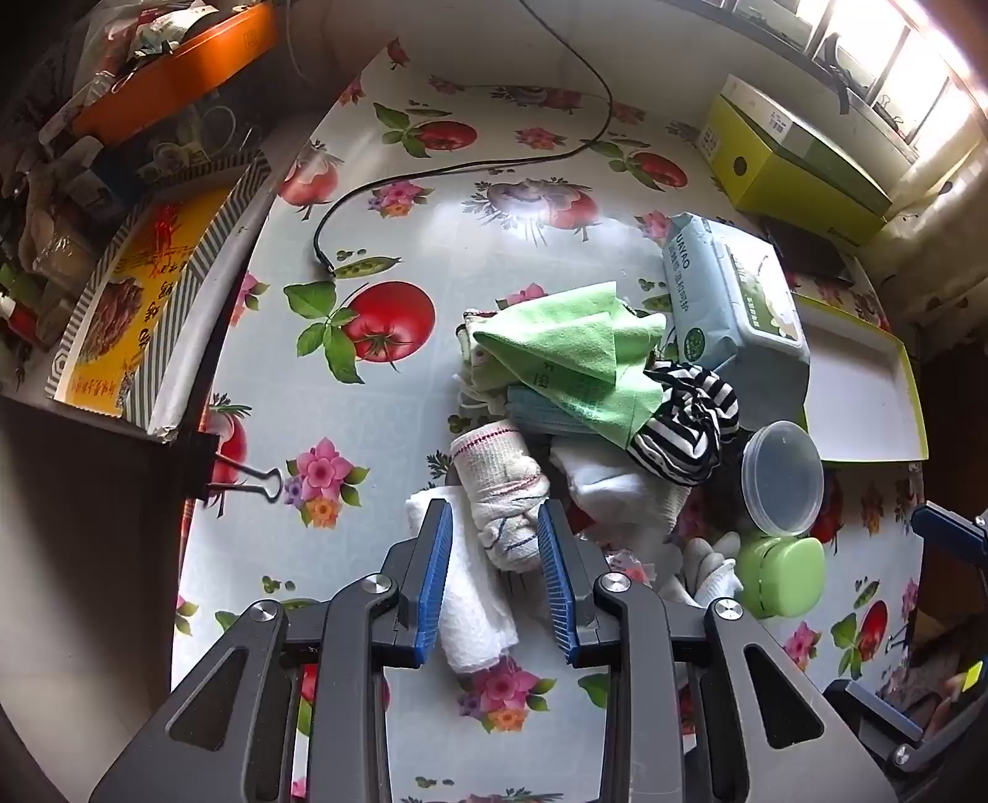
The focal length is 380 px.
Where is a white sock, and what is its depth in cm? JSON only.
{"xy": [506, 483], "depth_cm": 18.8}
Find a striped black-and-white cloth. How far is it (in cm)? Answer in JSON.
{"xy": [677, 444], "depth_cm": 16.4}
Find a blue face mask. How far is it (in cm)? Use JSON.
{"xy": [533, 414], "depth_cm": 21.3}
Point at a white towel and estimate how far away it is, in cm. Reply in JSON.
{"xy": [478, 631], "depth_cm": 17.6}
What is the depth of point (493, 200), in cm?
30.1
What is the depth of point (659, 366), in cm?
22.1
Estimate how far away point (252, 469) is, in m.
0.223
